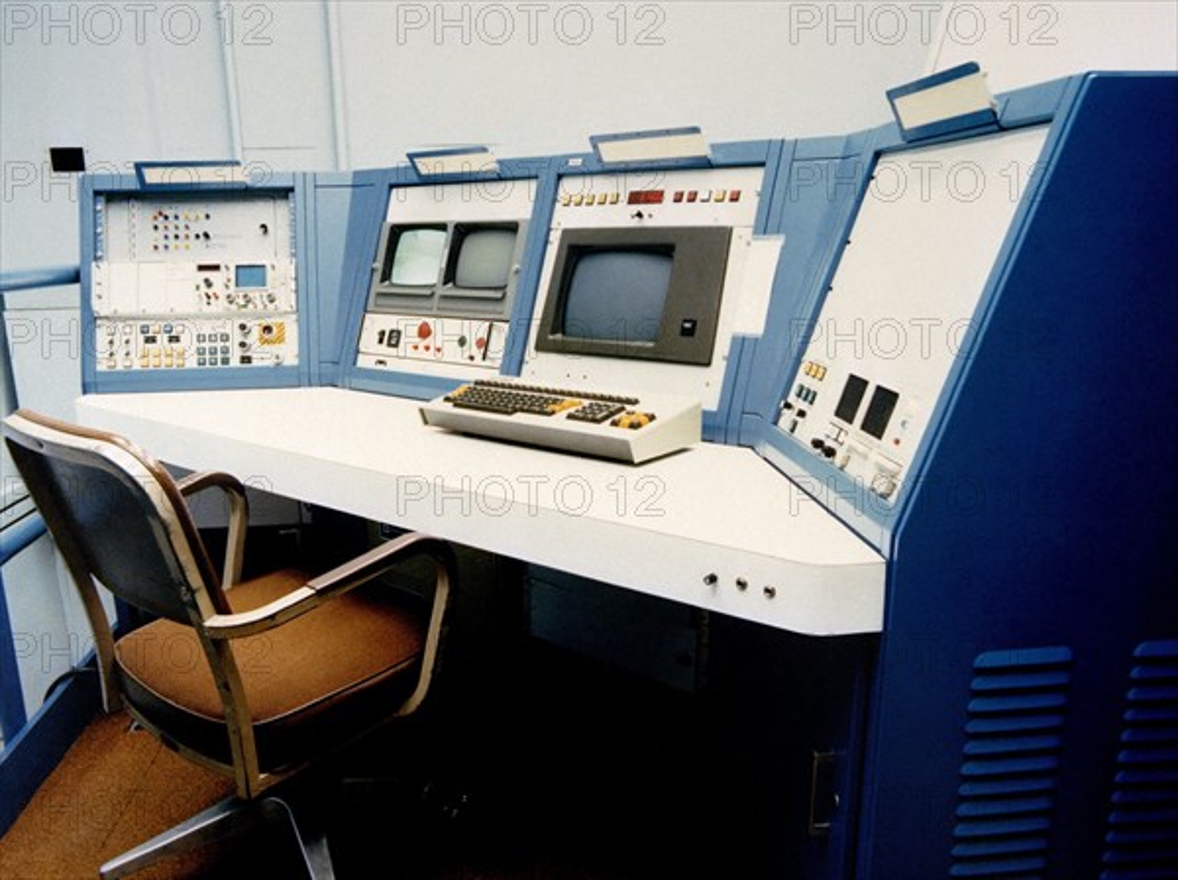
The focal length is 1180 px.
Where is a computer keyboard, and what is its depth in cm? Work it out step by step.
Position in the image: (570, 419)
Edges: (423, 405), (699, 431)
Size in the image = √((699 − 423)² + (431 − 405)²) = 277 px
Real size ≈ 51.9 cm
Distance = focal length × real size / size in the image = 1180 × 51.9 / 277 = 221.1 cm
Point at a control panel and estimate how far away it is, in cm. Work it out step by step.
Position in the image: (904, 305)
Edges: (833, 462), (978, 140)
Size in the image = √((978 − 833)² + (462 − 140)²) = 353 px
Real size ≈ 55.9 cm
Distance = focal length × real size / size in the image = 1180 × 55.9 / 353 = 186.9 cm
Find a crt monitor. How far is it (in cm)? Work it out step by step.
Position in the image: (637, 293)
Edges: (544, 309), (723, 279)
Size in the image = √((723 − 544)² + (309 − 279)²) = 181 px
Real size ≈ 37.8 cm
Distance = focal length × real size / size in the image = 1180 × 37.8 / 181 = 246.4 cm
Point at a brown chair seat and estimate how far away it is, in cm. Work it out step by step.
Position in the image: (279, 670)
Edges: (130, 694), (421, 651)
Size in the image = √((421 − 130)² + (694 − 651)²) = 294 px
Real size ≈ 53.0 cm
Distance = focal length × real size / size in the image = 1180 × 53.0 / 294 = 212.7 cm
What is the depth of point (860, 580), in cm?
167.1
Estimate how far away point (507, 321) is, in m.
2.655
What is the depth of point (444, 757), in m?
2.833
